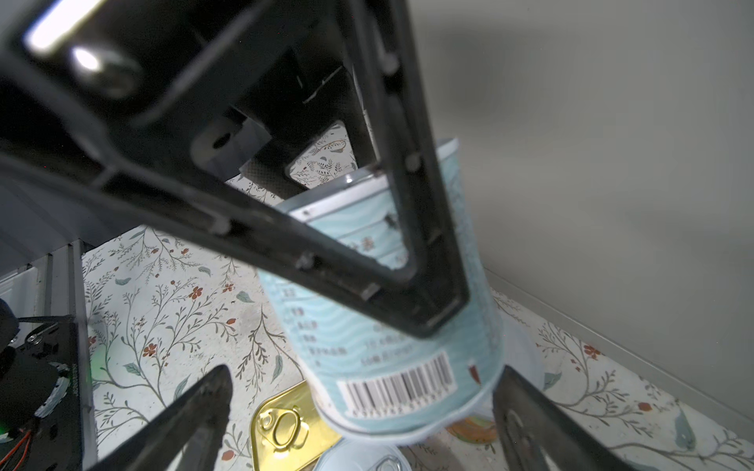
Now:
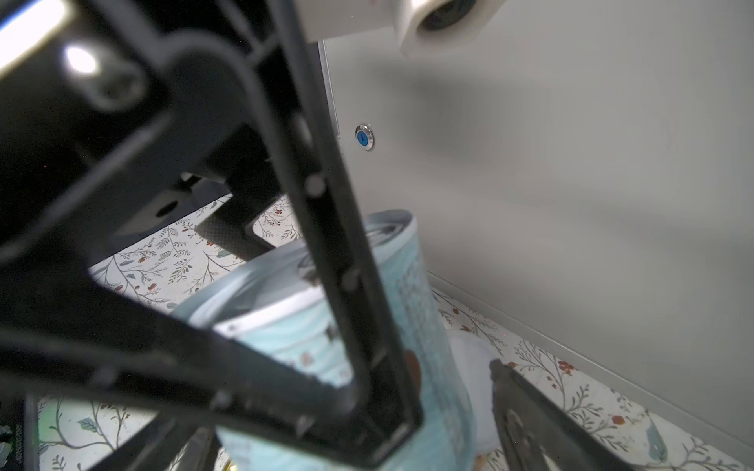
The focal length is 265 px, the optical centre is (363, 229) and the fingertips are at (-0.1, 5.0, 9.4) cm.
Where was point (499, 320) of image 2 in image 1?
[522, 301]
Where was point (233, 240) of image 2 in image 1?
[274, 180]
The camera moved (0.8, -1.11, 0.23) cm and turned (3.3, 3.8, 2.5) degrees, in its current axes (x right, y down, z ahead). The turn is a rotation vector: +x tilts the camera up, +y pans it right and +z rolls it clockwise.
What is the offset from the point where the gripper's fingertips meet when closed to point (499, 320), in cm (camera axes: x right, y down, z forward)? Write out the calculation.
Same point in image 1: (522, 301)
Lens distortion: small, but non-square pixels can throw off triangulation
Depth ≈ 29.9 cm
Right of the camera ≈ 15.4 cm
Down from the camera ≈ 9.7 cm
Offset = (right, down, depth) − fingertips = (15.4, 9.7, 29.9) − (-0.1, 5.0, 9.4) = (15.5, 4.7, 20.5) cm
Between the fingers? no
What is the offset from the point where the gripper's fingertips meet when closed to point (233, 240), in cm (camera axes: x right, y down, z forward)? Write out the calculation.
Same point in image 1: (274, 180)
Lens distortion: small, but non-square pixels can throw off triangulation
Depth ≈ 11.9 cm
Right of the camera = (x − centre x) × depth ÷ focal length = (233 − 363) × 11.9 ÷ 265 = -5.8 cm
Down from the camera = (y − centre y) × depth ÷ focal length = (240 − 229) × 11.9 ÷ 265 = 0.5 cm
Offset = (right, down, depth) − fingertips = (-5.8, 0.5, 11.9) − (-0.1, 5.0, 9.4) = (-5.7, -4.5, 2.5) cm
Between the fingers? no
